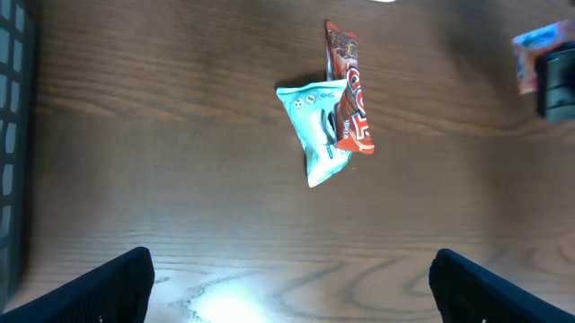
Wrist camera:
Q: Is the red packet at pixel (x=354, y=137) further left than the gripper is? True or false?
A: false
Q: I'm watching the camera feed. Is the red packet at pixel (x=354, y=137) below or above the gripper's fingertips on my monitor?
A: above
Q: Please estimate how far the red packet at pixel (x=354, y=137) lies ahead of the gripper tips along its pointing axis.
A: 0.242 m
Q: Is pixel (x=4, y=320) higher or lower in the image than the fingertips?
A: lower
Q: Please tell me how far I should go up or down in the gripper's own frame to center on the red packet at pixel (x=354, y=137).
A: 0.050 m down
